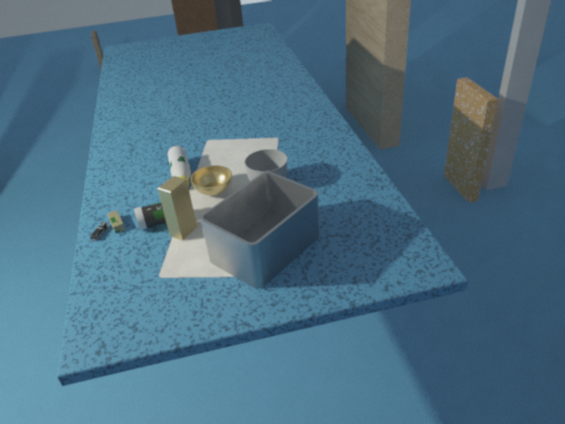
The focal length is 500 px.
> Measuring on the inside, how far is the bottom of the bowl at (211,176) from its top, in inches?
1.4
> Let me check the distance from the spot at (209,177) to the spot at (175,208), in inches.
9.1
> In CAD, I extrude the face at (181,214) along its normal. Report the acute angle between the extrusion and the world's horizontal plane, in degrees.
0
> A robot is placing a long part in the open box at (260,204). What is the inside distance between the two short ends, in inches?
7.5
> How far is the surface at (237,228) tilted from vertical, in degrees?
0
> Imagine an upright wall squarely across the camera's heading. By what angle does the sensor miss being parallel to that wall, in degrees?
37
